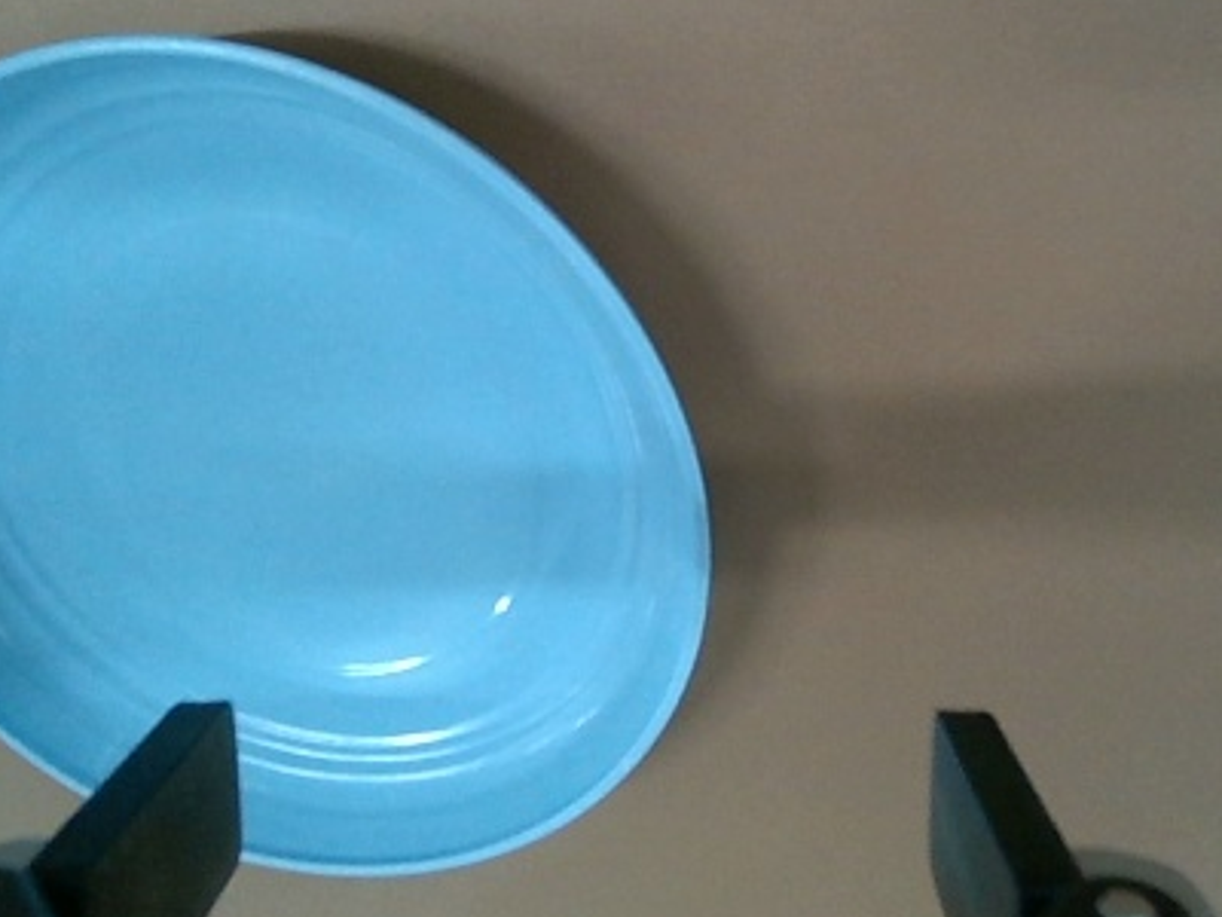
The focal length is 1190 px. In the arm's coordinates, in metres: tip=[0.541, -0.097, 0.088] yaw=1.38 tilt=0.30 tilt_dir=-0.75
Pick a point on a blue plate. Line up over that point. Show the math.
Blue plate: pixel (215, 386)
Where the gripper would land: (675, 475)
Gap right in the picture ≈ -0.104 m
Gap up in the picture ≈ 0.006 m
Picture right, in the arm's axes = (cos(yaw), sin(yaw)) = (cos(1.38), sin(1.38)) = (0.190, 0.982)
Picture up, in the arm's axes = (-sin(yaw), cos(yaw)) = (-0.982, 0.190)
Move = gap right * picture right + gap up * picture up = -0.104 * (0.190, 0.982) + 0.006 * (-0.982, 0.190) = (-0.026, -0.101) m
Goal = tip + move = (0.541, -0.097) + (-0.026, -0.101) = (0.515, -0.198) m
Distance to move = sqrt((-0.026)^2 + (-0.101)^2) = 0.104 m
Lined up before the move (within 0.02 m)? 0.104 >= 0.02, so no
